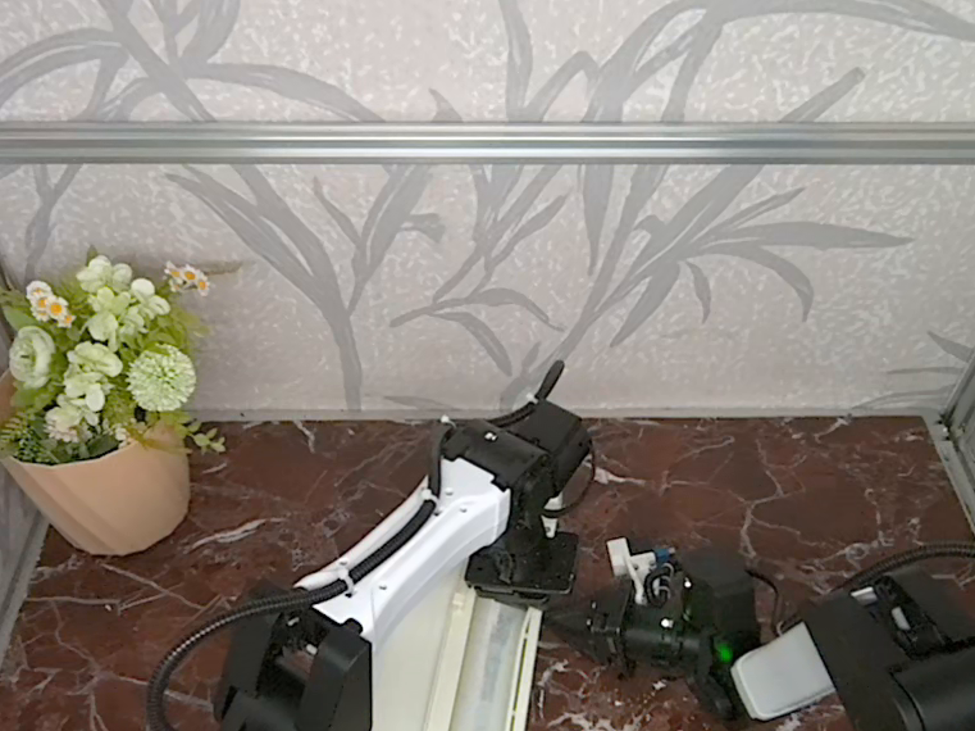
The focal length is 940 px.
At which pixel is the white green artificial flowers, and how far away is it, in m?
(137, 335), 0.887 m
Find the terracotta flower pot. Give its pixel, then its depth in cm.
(140, 490), 97.1 cm
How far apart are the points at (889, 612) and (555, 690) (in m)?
0.389
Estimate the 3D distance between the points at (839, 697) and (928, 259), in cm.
68.2
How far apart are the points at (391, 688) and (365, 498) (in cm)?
31.4
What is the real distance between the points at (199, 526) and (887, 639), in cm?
76.9
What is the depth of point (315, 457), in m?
1.201
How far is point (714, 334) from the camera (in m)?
1.188
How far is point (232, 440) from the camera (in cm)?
121.6
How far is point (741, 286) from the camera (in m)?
1.131
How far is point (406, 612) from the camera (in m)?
0.652
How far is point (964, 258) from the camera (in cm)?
110.2
